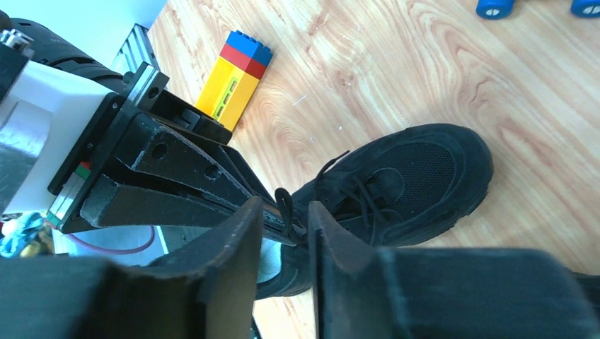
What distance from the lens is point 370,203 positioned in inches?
9.27

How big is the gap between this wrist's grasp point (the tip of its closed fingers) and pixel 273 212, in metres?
0.04

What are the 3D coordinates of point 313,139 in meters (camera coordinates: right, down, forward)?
(0.020, -0.034, 0.369)

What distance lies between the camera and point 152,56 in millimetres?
614

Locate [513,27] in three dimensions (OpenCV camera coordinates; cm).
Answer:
(18.7, -12.1, 26.0)

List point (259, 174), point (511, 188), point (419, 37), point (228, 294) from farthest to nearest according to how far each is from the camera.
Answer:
point (259, 174) → point (419, 37) → point (511, 188) → point (228, 294)

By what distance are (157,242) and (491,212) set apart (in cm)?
50.5

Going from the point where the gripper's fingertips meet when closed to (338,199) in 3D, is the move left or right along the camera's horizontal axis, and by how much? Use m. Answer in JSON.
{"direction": "right", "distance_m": 0.041}

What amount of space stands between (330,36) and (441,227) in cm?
25.2

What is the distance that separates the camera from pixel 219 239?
0.09m

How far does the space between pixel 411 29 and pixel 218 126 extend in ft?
0.77

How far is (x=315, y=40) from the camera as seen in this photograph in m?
0.38

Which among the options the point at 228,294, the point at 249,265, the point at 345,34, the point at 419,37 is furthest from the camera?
the point at 345,34

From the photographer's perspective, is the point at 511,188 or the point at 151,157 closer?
the point at 151,157

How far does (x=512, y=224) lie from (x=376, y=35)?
0.750 ft

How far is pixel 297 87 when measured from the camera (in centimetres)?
39.0

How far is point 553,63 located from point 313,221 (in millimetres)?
262

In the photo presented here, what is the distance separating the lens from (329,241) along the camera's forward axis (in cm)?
8.9

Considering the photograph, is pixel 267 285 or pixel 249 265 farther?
pixel 267 285

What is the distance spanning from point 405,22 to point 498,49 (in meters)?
0.09

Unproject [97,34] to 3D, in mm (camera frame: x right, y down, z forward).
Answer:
(-422, -282, 634)

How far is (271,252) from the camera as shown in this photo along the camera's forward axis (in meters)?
0.32

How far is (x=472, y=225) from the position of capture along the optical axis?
0.27 metres

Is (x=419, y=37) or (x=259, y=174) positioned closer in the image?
(x=419, y=37)

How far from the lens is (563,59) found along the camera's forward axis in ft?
0.79

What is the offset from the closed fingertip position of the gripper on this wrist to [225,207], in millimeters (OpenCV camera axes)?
(-35, 5, 23)

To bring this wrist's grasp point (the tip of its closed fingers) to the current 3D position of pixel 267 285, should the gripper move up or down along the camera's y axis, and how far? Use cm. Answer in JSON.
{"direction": "down", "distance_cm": 9.2}
